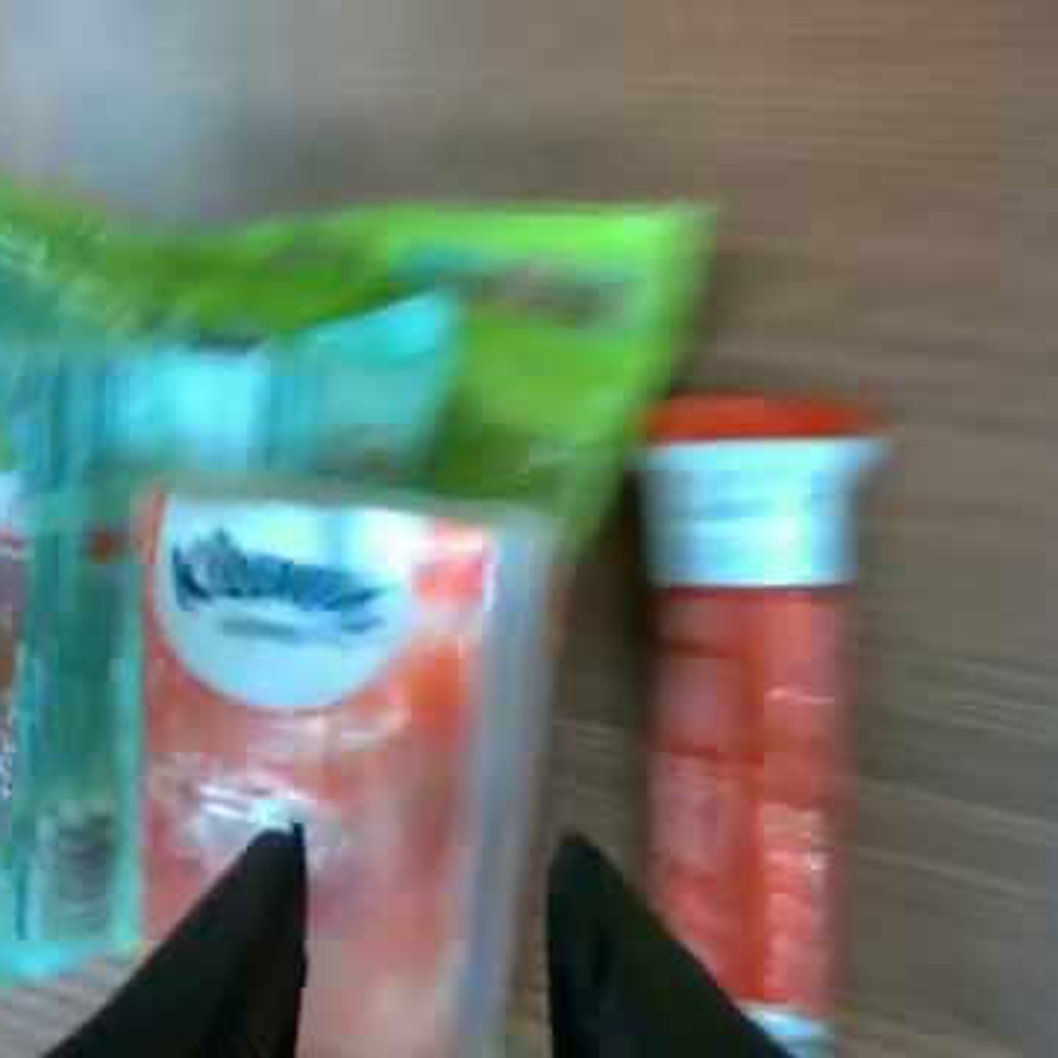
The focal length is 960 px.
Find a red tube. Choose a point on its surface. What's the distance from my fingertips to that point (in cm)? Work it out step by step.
Where the fingertips would meet: pixel (423, 876), depth ≈ 9.5 cm
Red tube: pixel (759, 459), depth ≈ 15.5 cm
Forward = object depth - fingertip depth = 15.5 - 9.5 = 6.0 cm
Right of the fingertips ≈ 5.5 cm
Down from the fingertips ≈ -4.6 cm
Straight-line distance = √(forward² + right² + down²) = √(6.0² + 5.5² + (-4.6)²) = 9.3 cm
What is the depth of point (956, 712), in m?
0.166
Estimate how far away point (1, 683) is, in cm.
18.9
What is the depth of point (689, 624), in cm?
16.3
